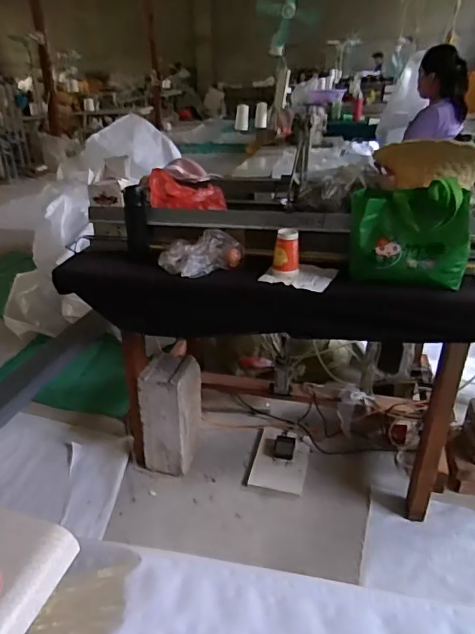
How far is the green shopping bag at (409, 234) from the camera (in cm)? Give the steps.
Edge pixels: (350, 237), (470, 237)
True span ≈ 27.9 cm
Span in the image = 470 − 350 = 120 px
Focal length ≈ 490 px
Distance from the camera = focal length × true span / span in the image = 490 × 27.9 / 120 = 113.9 cm
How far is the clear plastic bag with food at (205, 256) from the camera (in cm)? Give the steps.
Edge pixels: (159, 265), (239, 243)
True span ≈ 22.5 cm
Span in the image = √((239 − 159)² + (265 − 243)²) = 83 px
Distance from the camera = focal length × true span / span in the image = 490 × 22.5 / 83 = 132.8 cm
